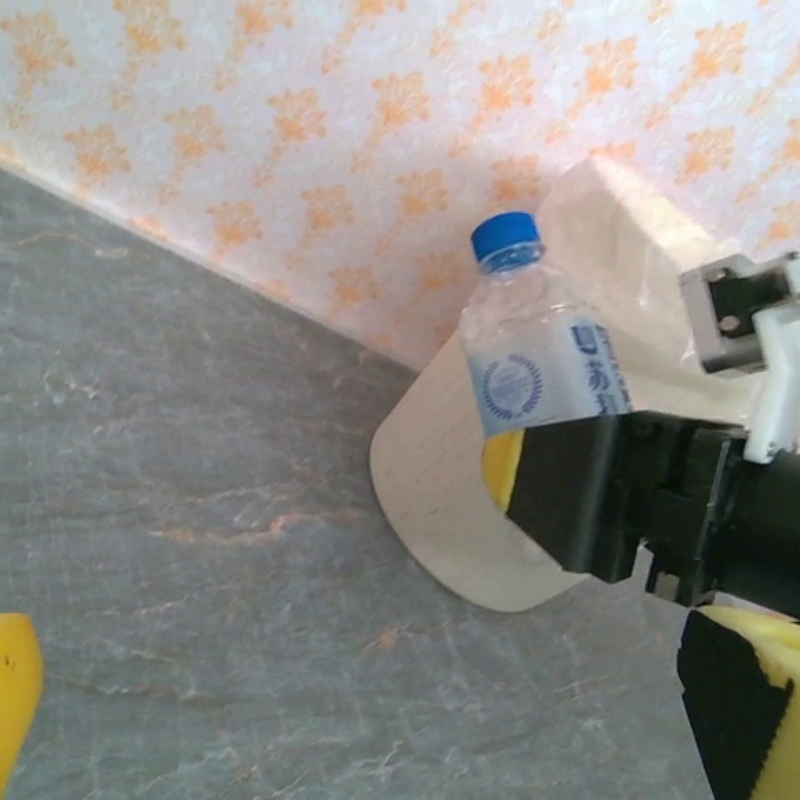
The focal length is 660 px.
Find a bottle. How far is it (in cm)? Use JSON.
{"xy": [542, 359], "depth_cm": 28.3}
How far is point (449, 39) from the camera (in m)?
0.558
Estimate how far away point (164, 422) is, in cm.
48.3
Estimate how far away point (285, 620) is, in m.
0.430
